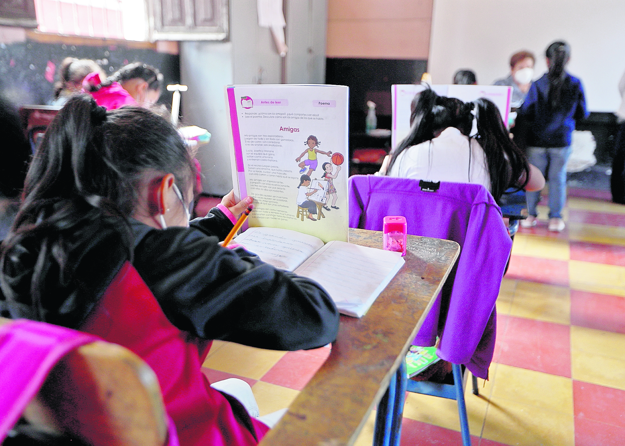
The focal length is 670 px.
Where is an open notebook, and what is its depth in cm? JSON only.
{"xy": [328, 265], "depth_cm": 118.6}
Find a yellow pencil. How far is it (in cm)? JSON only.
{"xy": [238, 225], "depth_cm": 117.1}
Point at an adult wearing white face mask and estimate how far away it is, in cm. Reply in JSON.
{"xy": [519, 76], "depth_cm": 396.7}
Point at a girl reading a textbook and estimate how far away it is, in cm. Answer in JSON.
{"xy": [460, 149], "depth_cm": 180.6}
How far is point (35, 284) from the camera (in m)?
0.844
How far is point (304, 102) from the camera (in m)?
1.220
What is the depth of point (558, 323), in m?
2.369
